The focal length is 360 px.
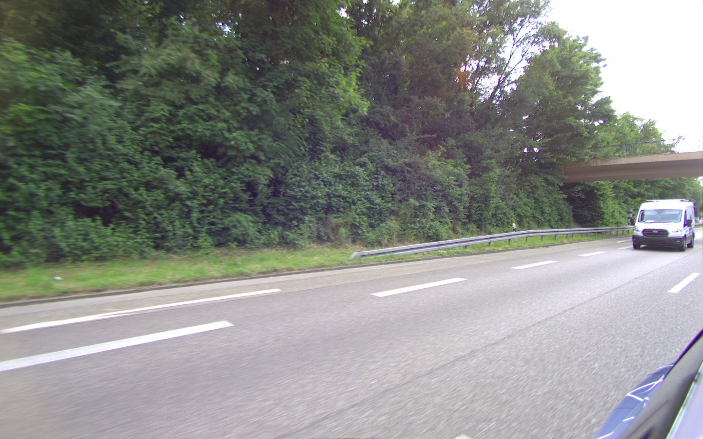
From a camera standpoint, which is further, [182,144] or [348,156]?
[348,156]

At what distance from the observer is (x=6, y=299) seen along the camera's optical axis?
5872mm

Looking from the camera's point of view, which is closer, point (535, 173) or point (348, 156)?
point (348, 156)

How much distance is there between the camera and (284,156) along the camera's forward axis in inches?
487

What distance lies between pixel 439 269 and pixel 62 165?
396 inches

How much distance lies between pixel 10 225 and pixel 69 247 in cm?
118

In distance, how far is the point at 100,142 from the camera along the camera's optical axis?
30.3 ft

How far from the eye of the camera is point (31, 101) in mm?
8157

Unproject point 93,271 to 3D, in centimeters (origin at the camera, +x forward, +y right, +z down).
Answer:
(789, -550, 117)

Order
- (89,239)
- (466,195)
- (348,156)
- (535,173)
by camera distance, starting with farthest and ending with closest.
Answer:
1. (535,173)
2. (466,195)
3. (348,156)
4. (89,239)

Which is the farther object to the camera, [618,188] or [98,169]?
[618,188]

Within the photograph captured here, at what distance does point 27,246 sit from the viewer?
8009 millimetres

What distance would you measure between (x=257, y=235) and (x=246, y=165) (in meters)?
2.22

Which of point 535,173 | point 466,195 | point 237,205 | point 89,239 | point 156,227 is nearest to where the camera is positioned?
point 89,239

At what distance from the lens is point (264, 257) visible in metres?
10.2

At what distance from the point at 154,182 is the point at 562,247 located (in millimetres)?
18361

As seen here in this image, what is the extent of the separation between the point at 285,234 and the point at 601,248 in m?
15.2

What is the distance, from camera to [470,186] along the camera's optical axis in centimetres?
2157

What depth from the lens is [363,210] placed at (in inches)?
584

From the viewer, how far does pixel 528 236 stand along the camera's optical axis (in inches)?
760

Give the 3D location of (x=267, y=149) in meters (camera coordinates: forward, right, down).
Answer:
(11.93, -2.60, -2.09)

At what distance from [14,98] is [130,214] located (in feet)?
11.0

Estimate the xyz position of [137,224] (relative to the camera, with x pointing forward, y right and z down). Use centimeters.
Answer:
(953, -550, 22)
